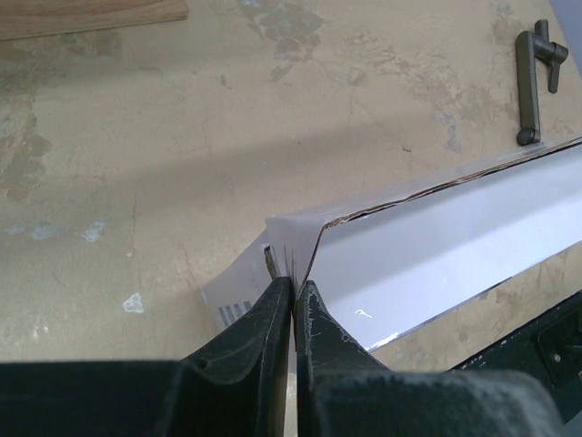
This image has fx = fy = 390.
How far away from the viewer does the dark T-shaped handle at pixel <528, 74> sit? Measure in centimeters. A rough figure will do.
56 cm
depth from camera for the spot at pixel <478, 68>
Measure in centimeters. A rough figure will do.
55 cm
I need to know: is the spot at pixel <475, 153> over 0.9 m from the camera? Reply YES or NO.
NO
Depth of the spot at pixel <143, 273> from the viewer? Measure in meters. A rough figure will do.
0.34 m
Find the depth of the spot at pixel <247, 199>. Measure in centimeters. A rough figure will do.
39 cm
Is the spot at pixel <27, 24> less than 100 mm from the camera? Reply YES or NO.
NO
